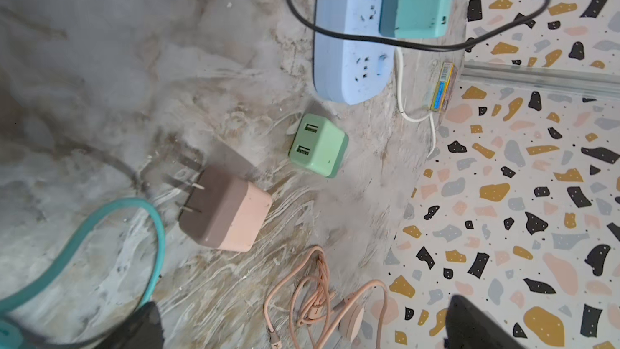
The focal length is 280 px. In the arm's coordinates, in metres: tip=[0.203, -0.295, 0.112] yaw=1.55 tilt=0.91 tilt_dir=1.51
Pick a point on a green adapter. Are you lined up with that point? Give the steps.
Green adapter: at (316, 152)
Spot straight below the gripper: (151, 199)
Offset right in the picture ≈ 0.114 m
Offset up in the picture ≈ -0.015 m (measured parallel to the ground, though from here the point appears above the landing spot)
Picture right, in the arm's axes = (cos(yaw), sin(yaw)) = (cos(1.55), sin(1.55)) = (0.021, 1.000)
Picture up, in the arm's axes = (-sin(yaw), cos(yaw)) = (-1.000, 0.021)
Move = offset right * picture right + offset up * picture up = 0.114 * (0.021, 1.000) + (-0.015) * (-1.000, 0.021) = (0.017, 0.114) m
Target = tip + move = (0.203, -0.295) + (0.017, 0.114) = (0.220, -0.181) m
Distance to move = sqrt(0.017^2 + 0.114^2) = 0.115 m
Lined up (within 0.02 m)? 0.115 >= 0.02, so no
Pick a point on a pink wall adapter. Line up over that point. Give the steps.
Pink wall adapter: at (222, 219)
Spot straight below the gripper: (151, 199)
Offset right in the picture ≈ 0.022 m
Offset up in the picture ≈ -0.015 m
Picture right, in the arm's axes = (cos(yaw), sin(yaw)) = (cos(1.55), sin(1.55)) = (0.021, 1.000)
Picture up, in the arm's axes = (-sin(yaw), cos(yaw)) = (-1.000, 0.021)
Move = offset right * picture right + offset up * picture up = 0.022 * (0.021, 1.000) + (-0.015) * (-1.000, 0.021) = (0.015, 0.022) m
Target = tip + move = (0.203, -0.295) + (0.015, 0.022) = (0.218, -0.273) m
Distance to move = sqrt(0.015^2 + 0.022^2) = 0.027 m
Lined up to begin with (within 0.02 m)? 0.027 >= 0.02, so no
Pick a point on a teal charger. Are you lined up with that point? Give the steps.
Teal charger: at (417, 1)
Spot straight below the gripper: (151, 199)
Offset right in the picture ≈ 0.188 m
Offset up in the picture ≈ 0.082 m
Picture right, in the arm's axes = (cos(yaw), sin(yaw)) = (cos(1.55), sin(1.55)) = (0.021, 1.000)
Picture up, in the arm's axes = (-sin(yaw), cos(yaw)) = (-1.000, 0.021)
Move = offset right * picture right + offset up * picture up = 0.188 * (0.021, 1.000) + 0.082 * (-1.000, 0.021) = (-0.078, 0.190) m
Target = tip + move = (0.203, -0.295) + (-0.078, 0.190) = (0.125, -0.105) m
Distance to move = sqrt((-0.078)^2 + 0.190^2) = 0.205 m
Lined up (within 0.02 m)? 0.205 >= 0.02, so no
